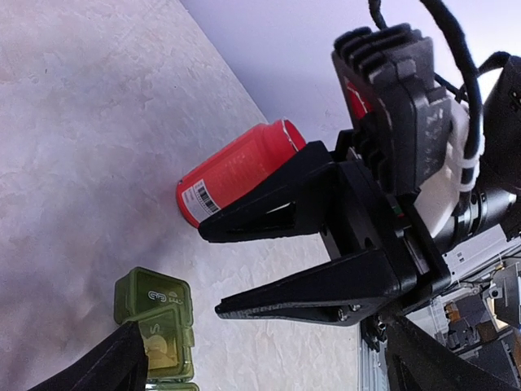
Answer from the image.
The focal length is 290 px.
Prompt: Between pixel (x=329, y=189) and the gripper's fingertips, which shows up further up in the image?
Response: pixel (x=329, y=189)

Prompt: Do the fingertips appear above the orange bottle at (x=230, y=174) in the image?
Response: no

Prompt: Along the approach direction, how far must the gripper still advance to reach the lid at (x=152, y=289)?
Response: approx. 38 mm

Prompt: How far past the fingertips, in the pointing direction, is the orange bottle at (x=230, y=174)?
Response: approx. 124 mm

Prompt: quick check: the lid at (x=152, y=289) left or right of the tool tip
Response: left

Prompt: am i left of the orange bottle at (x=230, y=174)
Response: no

